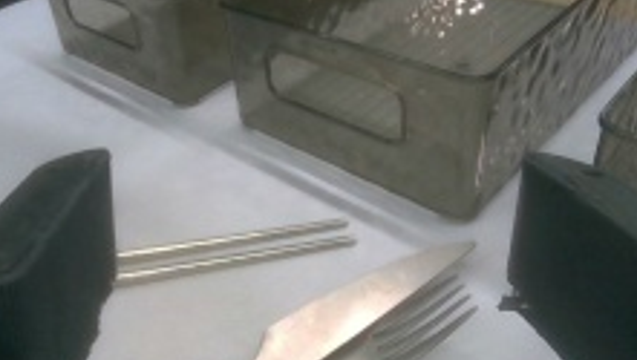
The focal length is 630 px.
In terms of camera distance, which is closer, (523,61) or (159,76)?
(523,61)

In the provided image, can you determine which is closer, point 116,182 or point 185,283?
point 185,283

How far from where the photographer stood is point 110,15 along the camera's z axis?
0.383 m

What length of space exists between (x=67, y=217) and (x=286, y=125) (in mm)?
264

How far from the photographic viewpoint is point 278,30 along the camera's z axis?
0.987 feet

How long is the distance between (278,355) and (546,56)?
17.5cm

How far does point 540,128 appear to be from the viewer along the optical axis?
12.65 inches

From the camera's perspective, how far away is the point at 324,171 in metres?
0.329

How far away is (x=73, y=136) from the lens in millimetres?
368

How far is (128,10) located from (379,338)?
0.243 m

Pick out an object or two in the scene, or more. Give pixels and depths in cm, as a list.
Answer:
- knife (324, 332): 25.1 cm

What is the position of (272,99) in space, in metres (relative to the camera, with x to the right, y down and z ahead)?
(-0.025, -0.044, 0.336)

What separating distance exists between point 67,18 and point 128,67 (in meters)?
0.070

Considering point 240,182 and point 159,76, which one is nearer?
point 240,182

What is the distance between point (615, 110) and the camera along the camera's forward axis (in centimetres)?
22.9

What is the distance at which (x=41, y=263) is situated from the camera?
0.232ft

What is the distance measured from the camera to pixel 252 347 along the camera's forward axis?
24.7 cm

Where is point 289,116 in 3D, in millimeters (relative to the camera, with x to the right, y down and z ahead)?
(-16, -34, 334)
